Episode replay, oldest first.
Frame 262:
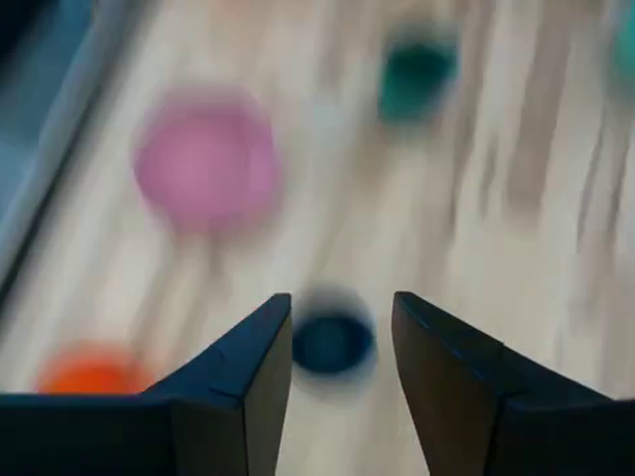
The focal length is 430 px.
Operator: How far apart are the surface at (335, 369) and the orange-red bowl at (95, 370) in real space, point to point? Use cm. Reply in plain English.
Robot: distance from the surface at (335, 369) to the orange-red bowl at (95, 370) is roughly 26.2 cm
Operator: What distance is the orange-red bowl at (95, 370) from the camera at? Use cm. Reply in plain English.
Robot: From the viewpoint of this photo, the orange-red bowl at (95, 370) is 44.4 cm away.
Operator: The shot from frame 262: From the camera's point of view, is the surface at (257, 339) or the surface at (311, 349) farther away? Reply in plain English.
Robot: Of the two, the surface at (311, 349) and the surface at (257, 339), the farther is the surface at (311, 349).
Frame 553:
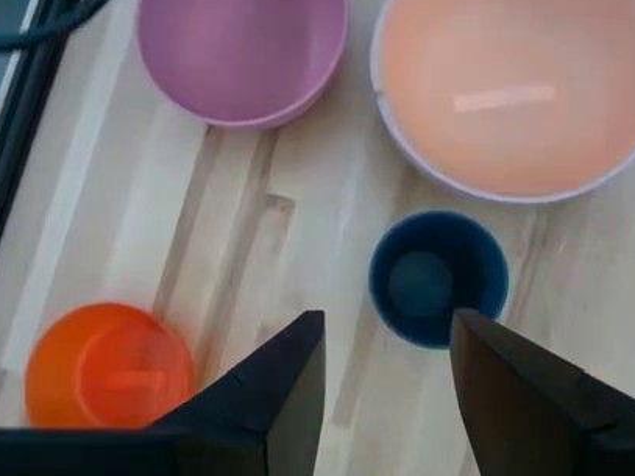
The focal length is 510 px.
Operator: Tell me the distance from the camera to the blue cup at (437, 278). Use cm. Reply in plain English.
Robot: The blue cup at (437, 278) lies at roughly 37.3 cm from the camera.
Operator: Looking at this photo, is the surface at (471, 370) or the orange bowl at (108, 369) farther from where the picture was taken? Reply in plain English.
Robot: Given the surface at (471, 370) and the orange bowl at (108, 369), the farther one from the lens is the orange bowl at (108, 369).
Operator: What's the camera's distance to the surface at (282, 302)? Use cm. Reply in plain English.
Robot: From the lens, the surface at (282, 302) is about 39.5 cm away.
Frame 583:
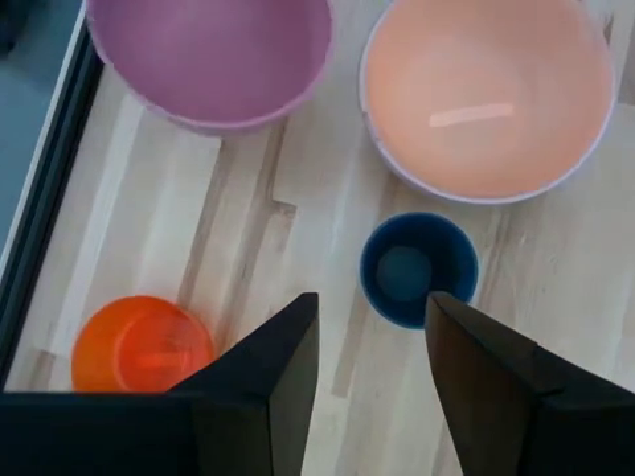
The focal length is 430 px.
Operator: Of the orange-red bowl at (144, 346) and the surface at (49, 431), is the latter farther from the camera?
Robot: no
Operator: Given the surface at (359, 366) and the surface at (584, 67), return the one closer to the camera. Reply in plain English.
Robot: Depth-wise, of the surface at (359, 366) and the surface at (584, 67), the nearer is the surface at (584, 67).
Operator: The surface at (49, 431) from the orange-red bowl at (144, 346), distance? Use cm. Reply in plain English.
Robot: The orange-red bowl at (144, 346) lies at a distance from the surface at (49, 431) of about 40.2 cm.
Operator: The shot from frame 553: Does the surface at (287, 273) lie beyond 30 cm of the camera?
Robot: yes
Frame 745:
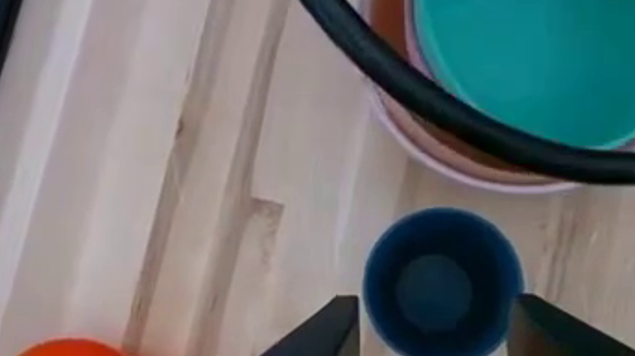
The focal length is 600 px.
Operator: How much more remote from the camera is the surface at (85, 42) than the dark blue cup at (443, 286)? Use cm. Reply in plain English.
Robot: Along the optical axis, the surface at (85, 42) is offset behind the dark blue cup at (443, 286) by 9.1 cm.
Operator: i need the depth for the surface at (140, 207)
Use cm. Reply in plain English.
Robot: The surface at (140, 207) sits 42.7 cm from the camera.
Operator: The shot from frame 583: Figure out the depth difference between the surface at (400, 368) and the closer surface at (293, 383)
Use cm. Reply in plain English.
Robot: Depth-wise, the surface at (400, 368) exceeds the surface at (293, 383) by 30.7 cm.
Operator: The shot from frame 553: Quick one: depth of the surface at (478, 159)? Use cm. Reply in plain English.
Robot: From where the picture was taken, the surface at (478, 159) is about 37.7 cm away.
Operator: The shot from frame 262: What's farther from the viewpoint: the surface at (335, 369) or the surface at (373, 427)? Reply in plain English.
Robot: Of the surface at (335, 369) and the surface at (373, 427), the more remote from the camera is the surface at (373, 427).
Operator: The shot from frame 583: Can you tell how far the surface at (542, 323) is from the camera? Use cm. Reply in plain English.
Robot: The range from the camera to the surface at (542, 323) is 37.1 cm.
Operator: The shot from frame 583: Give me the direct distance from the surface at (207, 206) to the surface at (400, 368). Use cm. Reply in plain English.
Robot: The surface at (400, 368) lies at a distance from the surface at (207, 206) of about 23.2 cm.
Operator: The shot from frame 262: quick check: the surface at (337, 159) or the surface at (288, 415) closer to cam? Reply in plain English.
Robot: Of the surface at (288, 415) and the surface at (337, 159), the one nearer the lens is the surface at (288, 415).
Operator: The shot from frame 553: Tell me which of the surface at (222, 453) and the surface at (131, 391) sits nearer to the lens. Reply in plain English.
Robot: Measured from the camera, the closer of the surface at (222, 453) and the surface at (131, 391) is the surface at (222, 453).
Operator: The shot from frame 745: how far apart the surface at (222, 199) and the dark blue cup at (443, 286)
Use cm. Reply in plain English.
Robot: The estimated distance from the dark blue cup at (443, 286) to the surface at (222, 199) is 16.2 cm.
